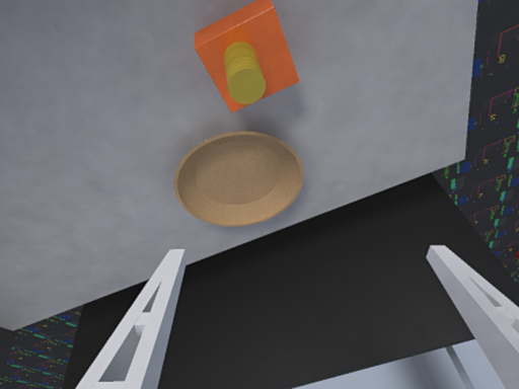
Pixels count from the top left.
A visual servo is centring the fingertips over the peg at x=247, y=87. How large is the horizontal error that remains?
5.3 cm

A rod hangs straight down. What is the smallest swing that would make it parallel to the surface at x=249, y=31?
90 deg

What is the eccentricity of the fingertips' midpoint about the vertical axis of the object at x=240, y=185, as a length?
24.5 cm

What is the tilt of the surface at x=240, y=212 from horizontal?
36 deg

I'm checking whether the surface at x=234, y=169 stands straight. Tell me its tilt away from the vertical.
90 deg

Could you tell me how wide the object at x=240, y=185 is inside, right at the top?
18.0 cm

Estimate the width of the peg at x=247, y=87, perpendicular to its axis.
3.3 cm

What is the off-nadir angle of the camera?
46 deg

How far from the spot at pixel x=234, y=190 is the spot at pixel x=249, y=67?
25.9 cm

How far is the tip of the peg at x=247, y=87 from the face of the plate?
6.1 cm

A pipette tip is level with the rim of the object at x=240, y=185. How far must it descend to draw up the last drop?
2.2 cm

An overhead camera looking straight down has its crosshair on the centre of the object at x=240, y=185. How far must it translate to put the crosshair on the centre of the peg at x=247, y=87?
19.2 cm

